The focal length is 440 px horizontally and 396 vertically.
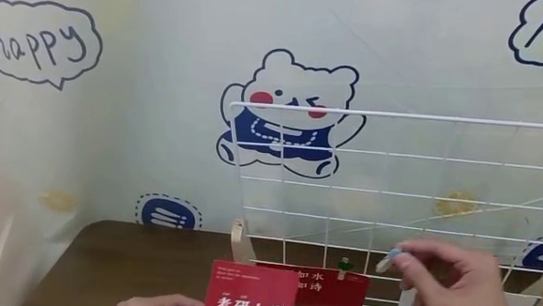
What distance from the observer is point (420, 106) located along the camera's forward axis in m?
0.526

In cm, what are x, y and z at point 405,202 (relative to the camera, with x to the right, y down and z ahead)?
(19.7, 8.3, 64.6)

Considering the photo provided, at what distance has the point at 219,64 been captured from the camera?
21.54 inches

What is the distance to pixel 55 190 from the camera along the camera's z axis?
721 mm

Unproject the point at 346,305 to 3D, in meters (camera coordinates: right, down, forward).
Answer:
(0.101, 0.227, 0.571)

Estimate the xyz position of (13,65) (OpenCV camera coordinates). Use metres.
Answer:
(-0.322, -0.119, 0.564)

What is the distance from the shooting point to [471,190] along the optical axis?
1.973ft

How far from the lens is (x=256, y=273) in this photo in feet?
1.497

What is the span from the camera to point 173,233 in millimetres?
820

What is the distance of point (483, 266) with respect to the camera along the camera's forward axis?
14.41 inches

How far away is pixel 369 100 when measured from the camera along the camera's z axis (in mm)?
539

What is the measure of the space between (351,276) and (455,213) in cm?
20.4

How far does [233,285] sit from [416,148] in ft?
1.002

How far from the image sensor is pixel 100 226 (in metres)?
0.836
